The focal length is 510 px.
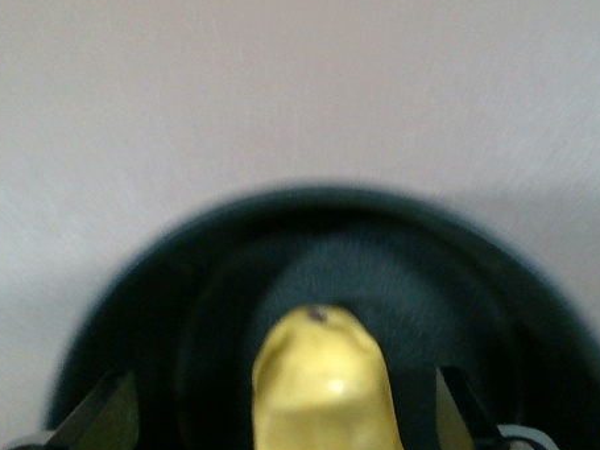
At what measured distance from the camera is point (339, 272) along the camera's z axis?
8.87 inches

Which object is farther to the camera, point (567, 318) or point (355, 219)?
point (355, 219)

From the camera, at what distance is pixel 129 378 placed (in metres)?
0.150

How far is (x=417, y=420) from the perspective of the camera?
0.222 meters

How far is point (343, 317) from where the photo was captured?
0.195 m

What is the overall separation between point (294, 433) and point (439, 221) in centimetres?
9.4

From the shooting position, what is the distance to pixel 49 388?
254 millimetres

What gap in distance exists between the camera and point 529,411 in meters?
0.208

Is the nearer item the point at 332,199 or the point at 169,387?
the point at 332,199

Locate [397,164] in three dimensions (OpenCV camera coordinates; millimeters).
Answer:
(43, -27, 224)

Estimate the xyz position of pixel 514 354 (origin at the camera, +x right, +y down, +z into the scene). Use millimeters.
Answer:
(89, 54, 211)

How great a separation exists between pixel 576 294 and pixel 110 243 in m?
0.212

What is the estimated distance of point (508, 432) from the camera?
5.42 inches

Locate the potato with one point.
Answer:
[329, 415]

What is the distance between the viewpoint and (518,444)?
10.6cm

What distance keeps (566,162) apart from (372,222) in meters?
0.088

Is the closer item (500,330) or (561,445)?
(561,445)

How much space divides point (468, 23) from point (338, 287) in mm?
131
